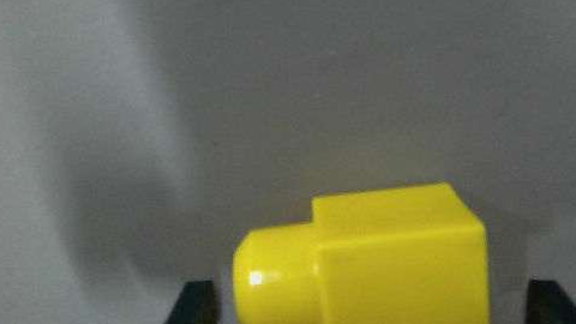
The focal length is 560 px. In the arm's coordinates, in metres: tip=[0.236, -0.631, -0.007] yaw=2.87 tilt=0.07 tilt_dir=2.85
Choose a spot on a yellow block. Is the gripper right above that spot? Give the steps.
Yellow block: pixel (381, 281)
Where the gripper would land: (375, 294)
Gap right in the image ≈ -0.002 m
Gap up in the image ≈ 0.020 m
Image right, in the arm's axes = (cos(yaw), sin(yaw)) = (cos(2.87), sin(2.87)) = (-0.963, 0.268)
Image up, in the arm's axes = (-sin(yaw), cos(yaw)) = (-0.268, -0.963)
Move = gap right × image right + gap up × image up = -0.002 × (-0.963, 0.268) + 0.020 × (-0.268, -0.963) = (-0.003, -0.020) m
Goal = tip + move = (0.236, -0.631) + (-0.003, -0.020) = (0.233, -0.651) m
Length of the move = √((-0.003)² + (-0.020)²) = 0.02022 m
Lined up (within 0.02 m)? 0.02022 ≥ 0.02, so no
